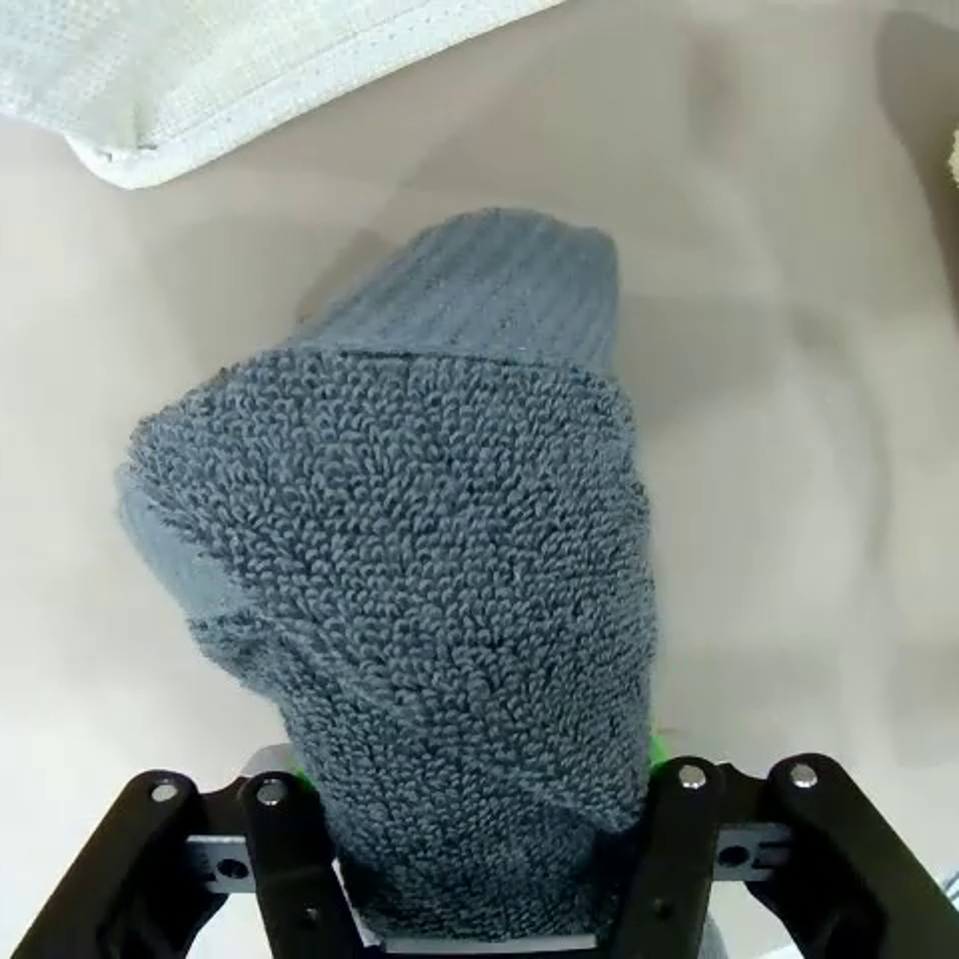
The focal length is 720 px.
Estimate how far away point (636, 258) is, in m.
0.141
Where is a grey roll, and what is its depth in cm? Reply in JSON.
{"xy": [420, 580], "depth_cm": 8.7}
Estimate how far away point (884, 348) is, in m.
0.147
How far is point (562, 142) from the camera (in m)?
0.134
